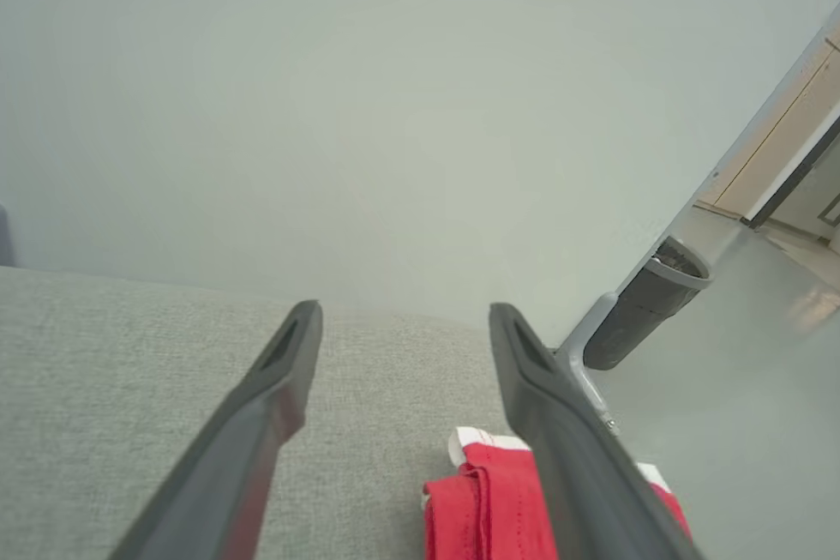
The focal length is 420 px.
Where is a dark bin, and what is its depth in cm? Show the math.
Pixel: (645, 315)
Edge pixels: (597, 369), (694, 252)
Span in the image = √((694 - 597)² + (369 - 252)²) = 152 px
Actual span ≈ 34.8 cm
Distance = focal length · actual span / span in the image = 420 · 34.8 / 152 = 96.2 cm
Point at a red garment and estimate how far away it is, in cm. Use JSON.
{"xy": [481, 520], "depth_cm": 16.2}
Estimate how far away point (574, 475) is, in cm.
6.5
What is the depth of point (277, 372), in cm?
8.2
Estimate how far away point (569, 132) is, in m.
0.550
